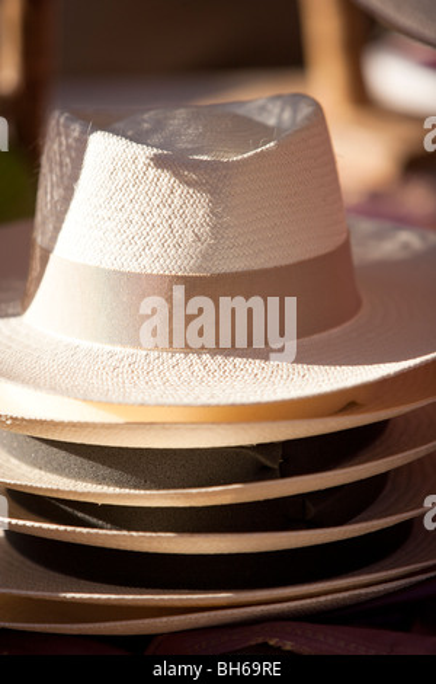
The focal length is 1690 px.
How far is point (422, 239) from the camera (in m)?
1.156
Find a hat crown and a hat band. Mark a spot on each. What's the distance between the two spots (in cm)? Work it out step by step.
Hat crown: pixel (192, 188), depth ≈ 94.1 cm
Hat band: pixel (192, 303), depth ≈ 94.3 cm
Gap across the image ≈ 6.4 cm
Depth gap = 94.3 - 94.1 = 0.2 cm
Straight-line distance = sqrt(gap across the image^2 + depth gap^2) = sqrt(6.4^2 + 0.2^2) = 6.4 cm
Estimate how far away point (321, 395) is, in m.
0.901
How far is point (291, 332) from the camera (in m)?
0.970
